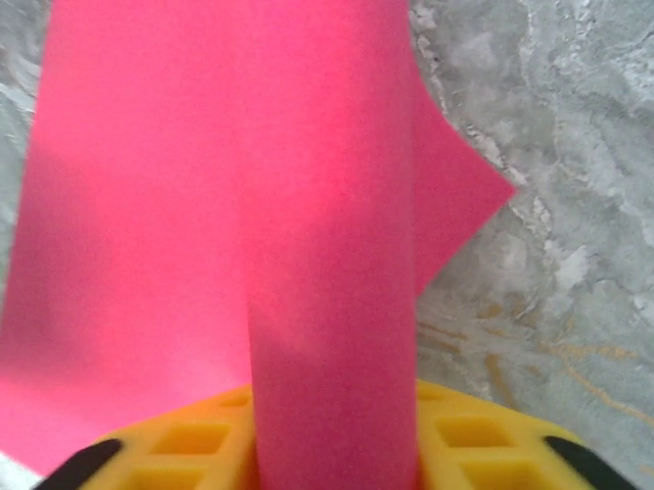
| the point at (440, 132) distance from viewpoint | 0.089 m. |
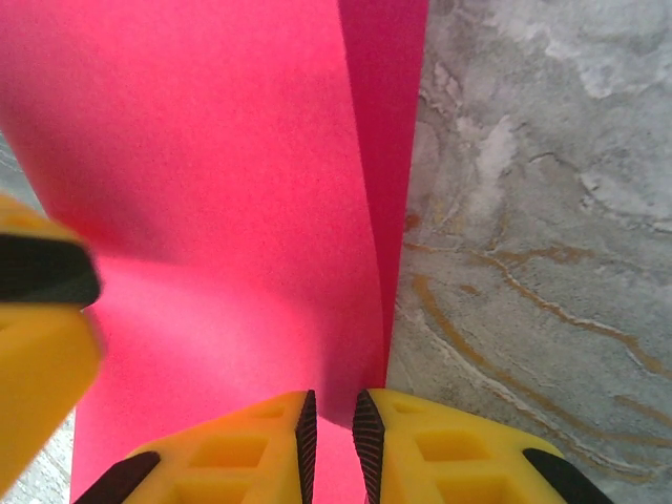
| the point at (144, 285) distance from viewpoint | 0.107 m. |
